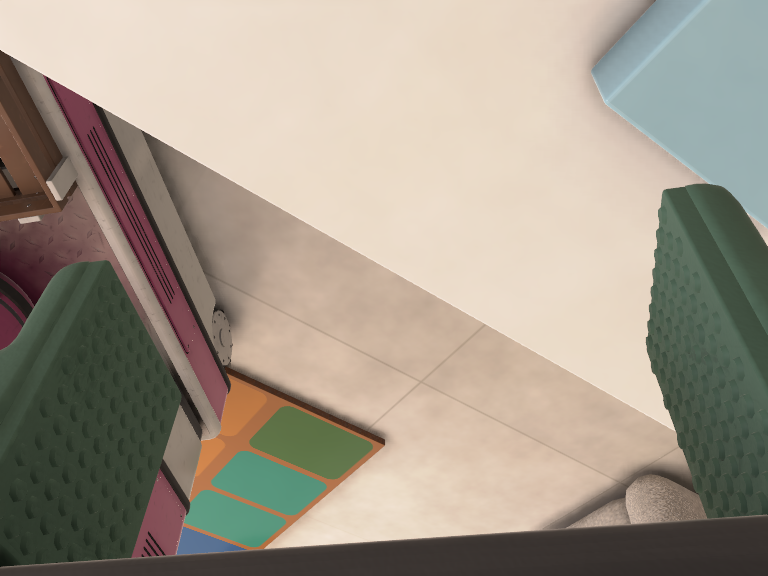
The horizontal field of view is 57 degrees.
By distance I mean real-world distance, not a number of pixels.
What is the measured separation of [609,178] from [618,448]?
1.422m

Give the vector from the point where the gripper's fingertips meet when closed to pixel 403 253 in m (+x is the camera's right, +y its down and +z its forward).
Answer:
(0.009, -0.021, 0.220)

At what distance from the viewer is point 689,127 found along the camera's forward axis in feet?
0.882

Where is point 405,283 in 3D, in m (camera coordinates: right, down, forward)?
(0.040, -0.008, 1.306)

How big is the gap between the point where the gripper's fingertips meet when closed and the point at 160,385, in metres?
0.048

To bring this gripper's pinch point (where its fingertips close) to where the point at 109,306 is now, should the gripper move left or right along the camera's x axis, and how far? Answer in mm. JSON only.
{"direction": "left", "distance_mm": 49}

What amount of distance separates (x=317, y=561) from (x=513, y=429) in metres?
1.565

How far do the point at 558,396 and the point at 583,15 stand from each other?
1.305m

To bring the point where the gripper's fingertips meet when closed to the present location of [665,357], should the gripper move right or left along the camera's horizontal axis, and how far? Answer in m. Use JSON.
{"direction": "right", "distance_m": 0.048}

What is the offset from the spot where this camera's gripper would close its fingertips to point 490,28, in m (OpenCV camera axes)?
(0.041, -0.106, 0.145)

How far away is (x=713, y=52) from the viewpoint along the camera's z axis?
250mm

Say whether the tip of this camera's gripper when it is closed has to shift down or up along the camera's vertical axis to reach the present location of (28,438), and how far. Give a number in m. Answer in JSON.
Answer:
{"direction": "down", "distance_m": 0.018}

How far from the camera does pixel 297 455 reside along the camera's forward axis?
5.339 ft

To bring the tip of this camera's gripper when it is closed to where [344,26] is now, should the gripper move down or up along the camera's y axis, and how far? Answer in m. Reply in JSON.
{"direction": "up", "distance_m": 0.107}

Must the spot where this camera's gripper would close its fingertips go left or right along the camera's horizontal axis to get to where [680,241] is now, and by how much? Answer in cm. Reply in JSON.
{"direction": "right", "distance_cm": 4.4}

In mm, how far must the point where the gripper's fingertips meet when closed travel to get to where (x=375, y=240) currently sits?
217

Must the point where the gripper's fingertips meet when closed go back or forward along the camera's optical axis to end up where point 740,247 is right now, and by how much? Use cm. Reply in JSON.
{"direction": "back", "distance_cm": 3.3}

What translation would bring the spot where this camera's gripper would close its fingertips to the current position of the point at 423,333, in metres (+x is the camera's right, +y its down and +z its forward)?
(0.077, 0.087, 1.258)

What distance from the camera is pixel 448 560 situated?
0.209ft

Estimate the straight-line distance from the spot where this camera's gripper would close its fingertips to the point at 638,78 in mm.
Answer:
175
